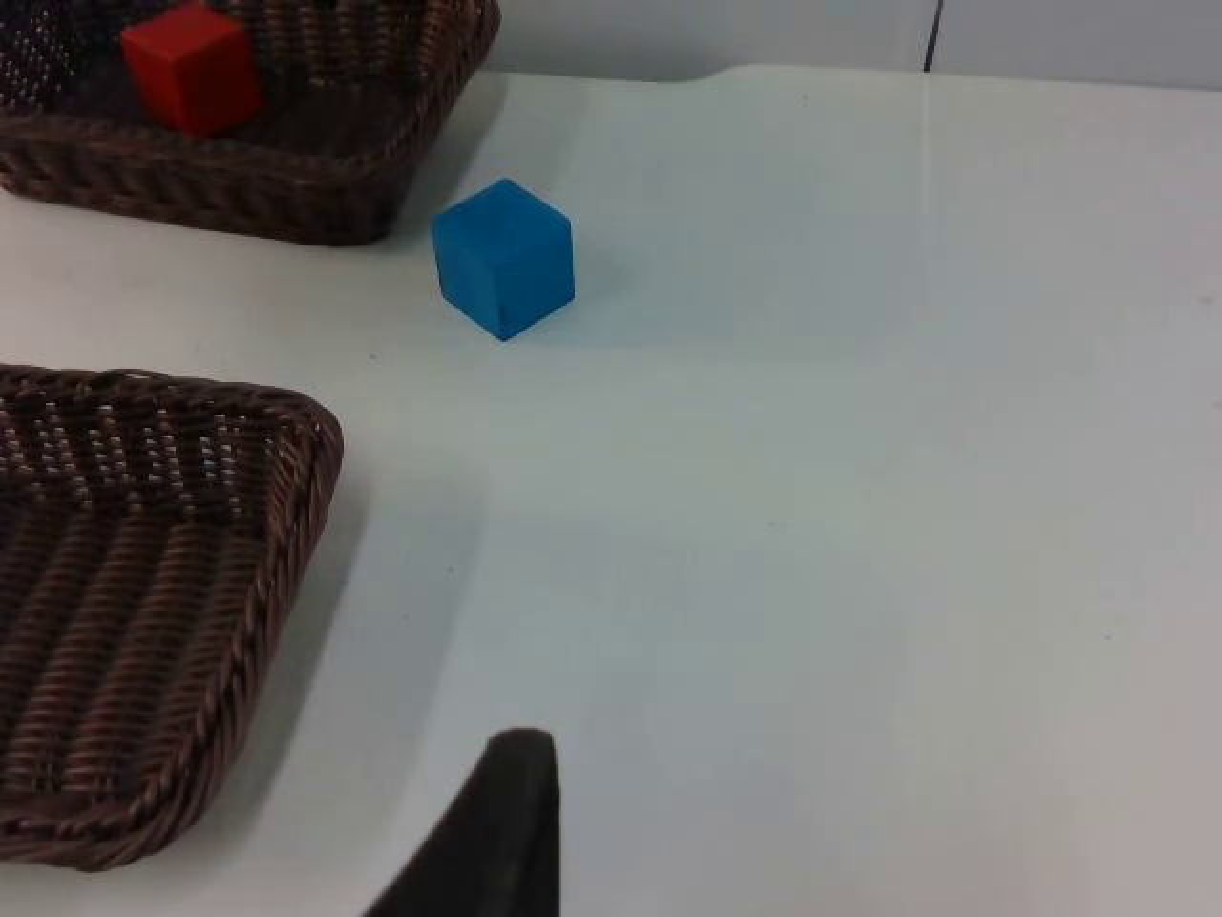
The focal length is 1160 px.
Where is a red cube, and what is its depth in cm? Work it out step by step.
Position in the image: (193, 65)
Opposite edges: (141, 96), (253, 46)
Size in the image = √((253 - 141)² + (96 - 46)²) = 123 px
Real size ≈ 6.9 cm
Depth = focal length · real size / size in the image = 1160 · 6.9 / 123 = 65.1 cm
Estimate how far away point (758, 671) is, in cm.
44.7
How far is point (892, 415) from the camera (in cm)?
53.5
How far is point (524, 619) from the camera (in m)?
0.47
